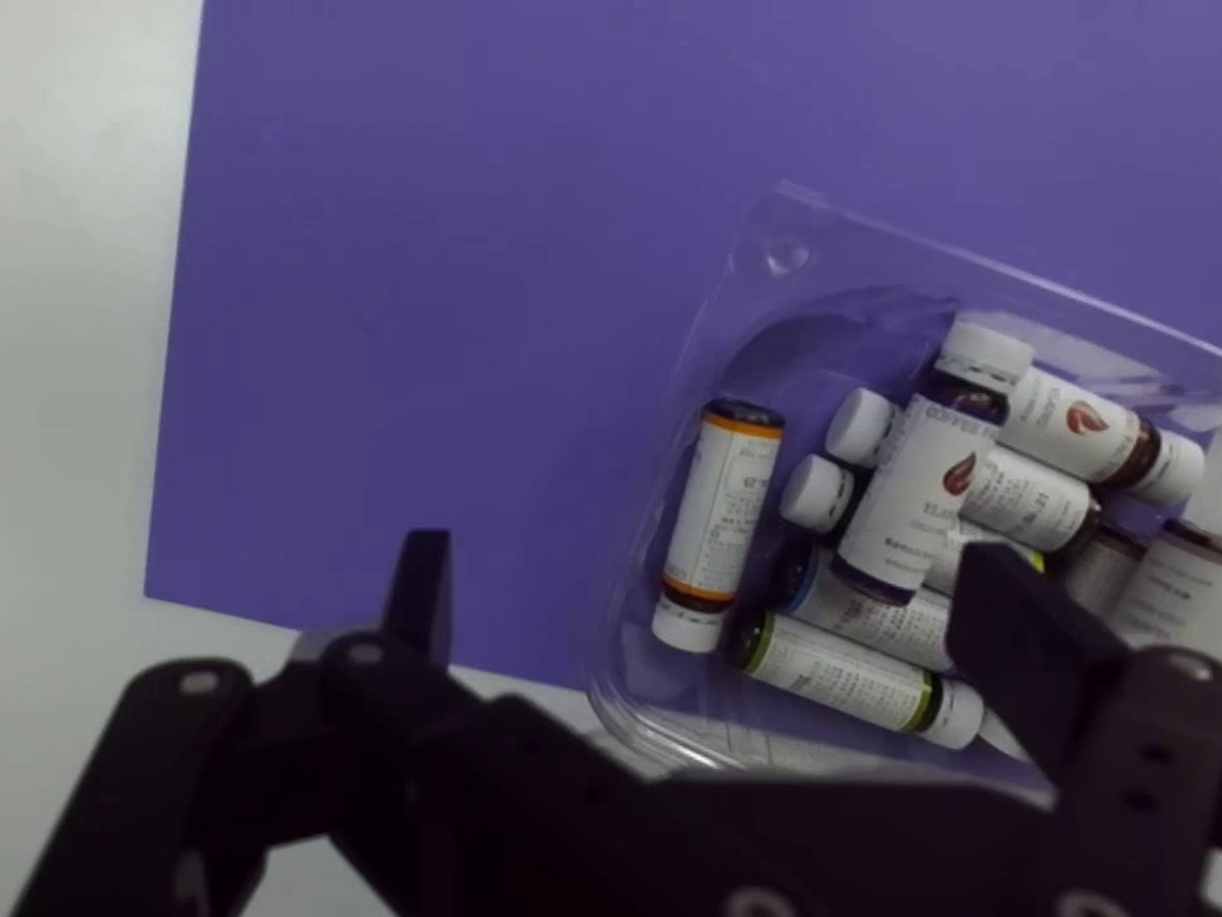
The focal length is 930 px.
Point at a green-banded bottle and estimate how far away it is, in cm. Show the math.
Pixel: (847, 669)
Edges: (742, 637), (979, 728)
Size in pixels = sqrt((979 - 742)**2 + (728 - 637)**2) = 254 px
True size ~ 7.8 cm
Distance from the camera = focal length * true size / size in pixels = 930 * 7.8 / 254 = 28.6 cm
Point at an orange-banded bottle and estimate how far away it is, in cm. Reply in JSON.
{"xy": [724, 503], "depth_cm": 27.8}
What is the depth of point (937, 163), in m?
0.277
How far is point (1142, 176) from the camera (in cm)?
27.4
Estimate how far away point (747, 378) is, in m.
0.294
